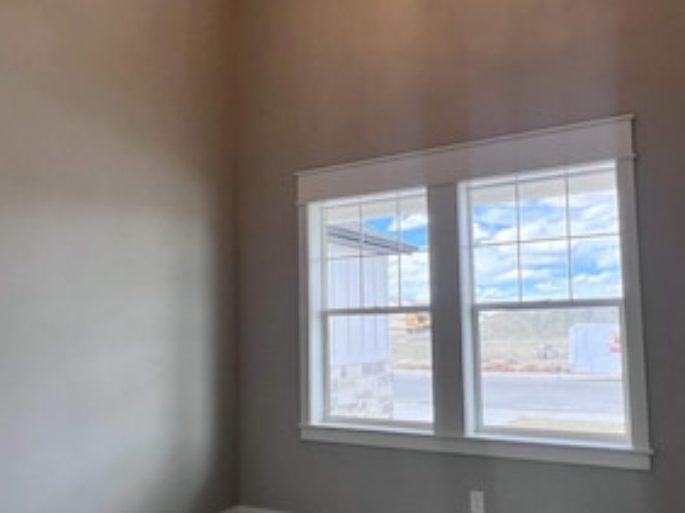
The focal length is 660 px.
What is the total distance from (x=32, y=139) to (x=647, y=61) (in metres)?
3.06

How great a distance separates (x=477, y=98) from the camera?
375 cm

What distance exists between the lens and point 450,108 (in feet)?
12.6

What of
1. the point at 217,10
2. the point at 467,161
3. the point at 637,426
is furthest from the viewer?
the point at 217,10

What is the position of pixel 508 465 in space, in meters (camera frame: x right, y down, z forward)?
(0.90, 1.13, 3.50)

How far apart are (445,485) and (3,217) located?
2673 mm

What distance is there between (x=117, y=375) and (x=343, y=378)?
1356 millimetres

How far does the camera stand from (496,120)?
3.68m

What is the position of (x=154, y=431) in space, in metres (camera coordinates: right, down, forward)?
(-1.09, 1.03, 3.85)

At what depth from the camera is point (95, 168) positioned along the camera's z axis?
12.0 ft

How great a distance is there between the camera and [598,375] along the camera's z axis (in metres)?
3.36

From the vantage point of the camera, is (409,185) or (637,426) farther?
(409,185)

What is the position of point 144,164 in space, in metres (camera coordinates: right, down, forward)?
(-1.15, -0.53, 3.95)

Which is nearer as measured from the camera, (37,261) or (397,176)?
(37,261)

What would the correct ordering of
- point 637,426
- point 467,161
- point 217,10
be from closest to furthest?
point 637,426, point 467,161, point 217,10

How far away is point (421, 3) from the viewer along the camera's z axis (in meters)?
4.00

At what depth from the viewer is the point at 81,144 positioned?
359 cm

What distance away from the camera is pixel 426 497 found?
3716 mm

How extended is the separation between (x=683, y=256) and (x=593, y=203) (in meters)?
0.52

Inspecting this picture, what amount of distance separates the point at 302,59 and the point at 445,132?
3.85 feet

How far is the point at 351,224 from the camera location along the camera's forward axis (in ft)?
13.9

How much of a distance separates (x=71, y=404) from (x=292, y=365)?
53.8 inches
